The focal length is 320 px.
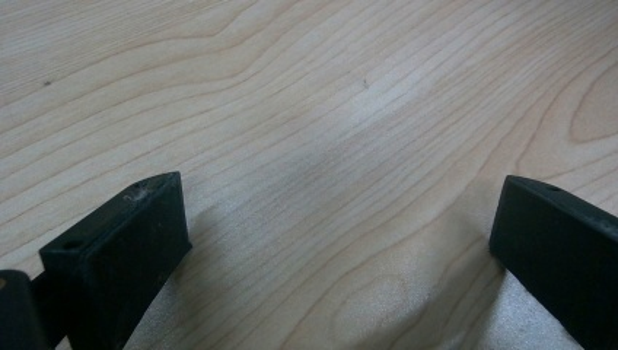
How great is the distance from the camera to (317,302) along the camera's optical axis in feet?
0.29

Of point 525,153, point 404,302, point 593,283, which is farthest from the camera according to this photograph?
point 525,153

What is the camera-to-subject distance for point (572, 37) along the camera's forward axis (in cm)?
13.5

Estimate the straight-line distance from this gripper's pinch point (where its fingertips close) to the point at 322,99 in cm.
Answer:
3.6

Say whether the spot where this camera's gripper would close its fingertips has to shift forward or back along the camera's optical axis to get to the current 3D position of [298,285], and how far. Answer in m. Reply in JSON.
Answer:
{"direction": "back", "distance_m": 0.021}

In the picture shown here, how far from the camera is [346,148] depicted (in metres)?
0.11

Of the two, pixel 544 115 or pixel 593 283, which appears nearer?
pixel 593 283

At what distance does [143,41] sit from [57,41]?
0.117ft

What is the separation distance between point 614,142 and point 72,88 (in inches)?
7.95

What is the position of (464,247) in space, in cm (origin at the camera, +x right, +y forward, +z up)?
(4.8, 9.6, -2.2)

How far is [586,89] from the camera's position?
0.12 m

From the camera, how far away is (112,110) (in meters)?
0.12

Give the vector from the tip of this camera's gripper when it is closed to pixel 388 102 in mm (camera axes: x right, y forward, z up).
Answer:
(20, 6, 34)

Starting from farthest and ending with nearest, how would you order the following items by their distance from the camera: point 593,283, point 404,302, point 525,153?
point 525,153 > point 404,302 > point 593,283

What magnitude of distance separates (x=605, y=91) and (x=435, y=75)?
0.218ft

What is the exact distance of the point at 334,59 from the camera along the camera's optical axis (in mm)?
127

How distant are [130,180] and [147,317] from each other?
4.4 centimetres

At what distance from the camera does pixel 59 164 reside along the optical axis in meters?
0.11

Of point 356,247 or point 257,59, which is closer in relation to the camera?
point 356,247

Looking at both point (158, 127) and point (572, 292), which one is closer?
point (572, 292)

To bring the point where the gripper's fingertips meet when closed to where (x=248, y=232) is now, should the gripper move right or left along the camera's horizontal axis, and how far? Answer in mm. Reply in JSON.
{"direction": "left", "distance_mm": 29}

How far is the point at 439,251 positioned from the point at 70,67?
0.498ft

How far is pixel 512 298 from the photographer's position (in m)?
0.09

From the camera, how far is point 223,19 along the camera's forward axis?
0.14 m

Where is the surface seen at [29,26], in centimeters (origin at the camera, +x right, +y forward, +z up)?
(-11.8, 13.4, 6.3)

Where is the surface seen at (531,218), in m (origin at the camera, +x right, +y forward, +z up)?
(0.052, 0.073, -0.010)
